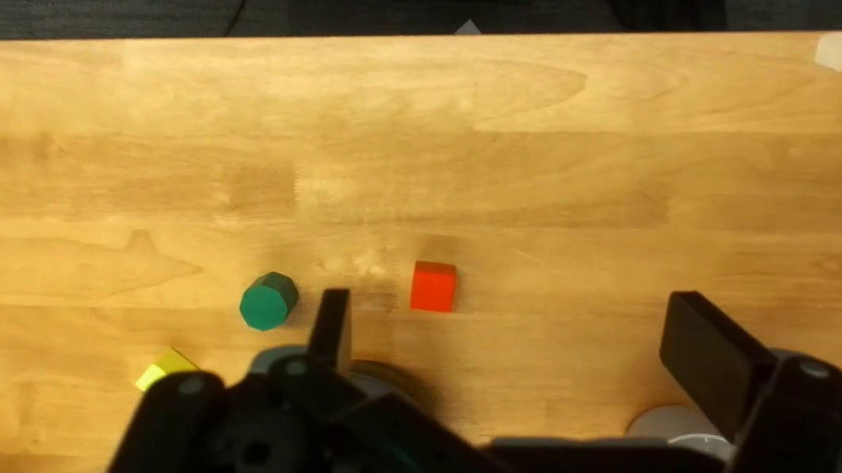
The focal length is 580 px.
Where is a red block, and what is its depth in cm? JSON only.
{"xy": [433, 287], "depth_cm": 45.8}
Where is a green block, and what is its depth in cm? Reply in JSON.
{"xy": [265, 306], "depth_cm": 46.6}
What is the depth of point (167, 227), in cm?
49.7
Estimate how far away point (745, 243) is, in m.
0.46
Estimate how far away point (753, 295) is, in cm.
46.8
